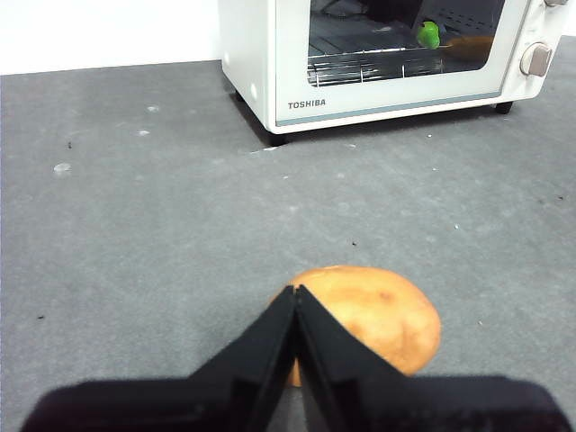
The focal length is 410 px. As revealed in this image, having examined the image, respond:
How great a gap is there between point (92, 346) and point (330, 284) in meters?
0.150

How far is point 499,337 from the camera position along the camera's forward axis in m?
0.257

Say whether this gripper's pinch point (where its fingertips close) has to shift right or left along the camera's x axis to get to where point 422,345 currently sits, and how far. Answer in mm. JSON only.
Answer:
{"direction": "right", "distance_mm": 57}

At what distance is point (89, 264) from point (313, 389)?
254mm

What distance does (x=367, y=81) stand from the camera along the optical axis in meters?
0.432

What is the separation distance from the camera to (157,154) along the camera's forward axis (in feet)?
1.418

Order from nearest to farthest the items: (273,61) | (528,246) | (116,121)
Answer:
1. (528,246)
2. (273,61)
3. (116,121)

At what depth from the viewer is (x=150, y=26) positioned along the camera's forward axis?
2.159ft

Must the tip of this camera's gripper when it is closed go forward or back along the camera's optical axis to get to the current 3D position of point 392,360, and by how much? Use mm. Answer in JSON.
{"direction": "forward", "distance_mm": 60}

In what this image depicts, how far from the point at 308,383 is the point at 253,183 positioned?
0.302m

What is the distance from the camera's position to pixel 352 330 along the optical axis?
18.1cm

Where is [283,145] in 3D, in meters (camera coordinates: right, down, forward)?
(-0.013, -0.080, 0.459)

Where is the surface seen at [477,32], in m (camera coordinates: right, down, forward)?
(0.199, -0.200, 0.448)

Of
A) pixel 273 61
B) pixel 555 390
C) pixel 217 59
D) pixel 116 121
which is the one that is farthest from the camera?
pixel 217 59

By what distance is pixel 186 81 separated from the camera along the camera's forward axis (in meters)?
0.618

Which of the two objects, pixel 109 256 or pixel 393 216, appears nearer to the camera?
pixel 109 256

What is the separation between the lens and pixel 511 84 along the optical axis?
0.504 metres

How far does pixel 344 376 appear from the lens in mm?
77

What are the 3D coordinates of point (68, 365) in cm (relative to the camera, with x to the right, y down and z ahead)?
(-12.7, 8.4, 23.2)

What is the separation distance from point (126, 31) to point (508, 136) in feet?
1.901

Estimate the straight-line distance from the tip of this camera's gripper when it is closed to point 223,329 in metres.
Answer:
0.145

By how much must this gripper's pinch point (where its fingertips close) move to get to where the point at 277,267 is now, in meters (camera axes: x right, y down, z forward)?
(-0.014, 0.008, 0.177)

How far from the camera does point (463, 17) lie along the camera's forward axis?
1.412 ft

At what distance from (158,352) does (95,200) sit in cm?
18.0

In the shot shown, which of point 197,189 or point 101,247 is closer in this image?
point 101,247

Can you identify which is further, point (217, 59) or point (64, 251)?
point (217, 59)

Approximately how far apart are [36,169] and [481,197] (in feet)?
1.399
